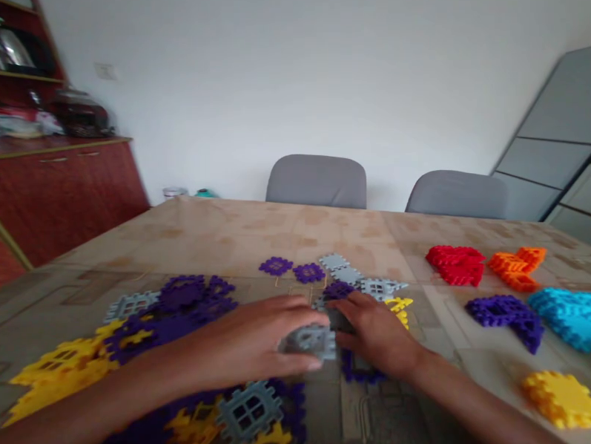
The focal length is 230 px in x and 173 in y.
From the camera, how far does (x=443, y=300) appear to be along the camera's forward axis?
39.3 centimetres

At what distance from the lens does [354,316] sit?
0.300 metres

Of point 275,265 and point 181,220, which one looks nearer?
point 275,265

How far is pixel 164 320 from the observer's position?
0.361 metres

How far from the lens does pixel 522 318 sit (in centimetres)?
33.1

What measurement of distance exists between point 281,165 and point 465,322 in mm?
851

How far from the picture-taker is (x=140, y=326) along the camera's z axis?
35.4 cm

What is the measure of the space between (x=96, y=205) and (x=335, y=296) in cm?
168.3

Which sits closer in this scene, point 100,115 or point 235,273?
point 235,273

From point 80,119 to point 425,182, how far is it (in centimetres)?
177.9

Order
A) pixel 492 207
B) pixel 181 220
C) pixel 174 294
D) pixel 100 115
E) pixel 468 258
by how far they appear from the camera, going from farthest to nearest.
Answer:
pixel 100 115 → pixel 492 207 → pixel 181 220 → pixel 468 258 → pixel 174 294

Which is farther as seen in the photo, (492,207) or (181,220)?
(492,207)

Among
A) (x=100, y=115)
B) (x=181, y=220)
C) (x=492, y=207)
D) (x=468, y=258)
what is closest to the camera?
(x=468, y=258)

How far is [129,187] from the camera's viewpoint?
1734mm

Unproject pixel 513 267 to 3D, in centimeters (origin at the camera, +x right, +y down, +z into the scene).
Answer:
(47.0, 13.4, 43.2)

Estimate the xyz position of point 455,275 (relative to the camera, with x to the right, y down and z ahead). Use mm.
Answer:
(319, 144, 428)

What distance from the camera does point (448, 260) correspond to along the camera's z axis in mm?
459

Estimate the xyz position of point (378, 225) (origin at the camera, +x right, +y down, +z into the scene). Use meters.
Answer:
(0.245, 0.012, 0.660)

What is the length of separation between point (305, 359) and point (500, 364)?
0.911ft

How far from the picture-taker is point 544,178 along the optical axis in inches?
45.01

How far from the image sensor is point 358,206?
97.8cm

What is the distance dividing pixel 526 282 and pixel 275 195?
2.853 feet

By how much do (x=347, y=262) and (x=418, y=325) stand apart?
18.9 centimetres
